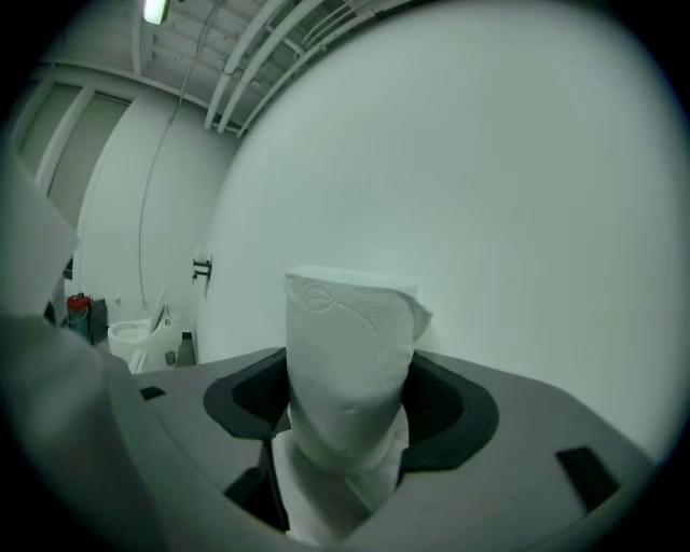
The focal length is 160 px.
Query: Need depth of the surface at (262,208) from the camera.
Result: 36.3 centimetres
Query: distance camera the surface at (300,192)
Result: 26.1 centimetres
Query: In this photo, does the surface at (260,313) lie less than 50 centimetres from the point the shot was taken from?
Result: yes
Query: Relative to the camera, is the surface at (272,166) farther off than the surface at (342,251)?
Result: yes
